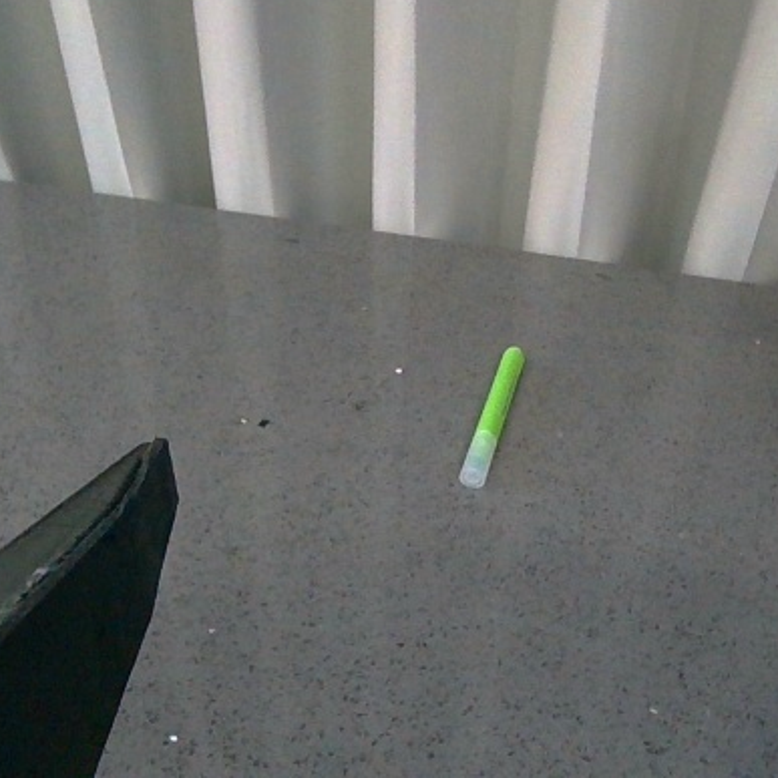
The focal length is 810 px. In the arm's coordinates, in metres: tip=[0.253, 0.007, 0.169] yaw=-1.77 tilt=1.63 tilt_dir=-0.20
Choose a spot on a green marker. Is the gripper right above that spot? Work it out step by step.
Green marker: at (483, 447)
Spot straight below the gripper: below the image
Error right in the image ≈ 0.040 m
Error up in the image ≈ 0.322 m
Image right, in the arm's axes = (cos(yaw), sin(yaw)) = (cos(-1.77), sin(-1.77)) = (-0.198, -0.980)
Image up, in the arm's axes = (-sin(yaw), cos(yaw)) = (0.980, -0.198)
Move = error right × image right + error up × image up = 0.040 × (-0.198, -0.980) + 0.322 × (0.980, -0.198) = (0.308, -0.103) m
New position = tip + move = (0.253, 0.007) + (0.308, -0.103) = (0.561, -0.096) m
Distance to move = √(0.308² + (-0.103)²) = 0.325 m
Lined up (within 0.02 m)? 0.325 ≥ 0.02, so no
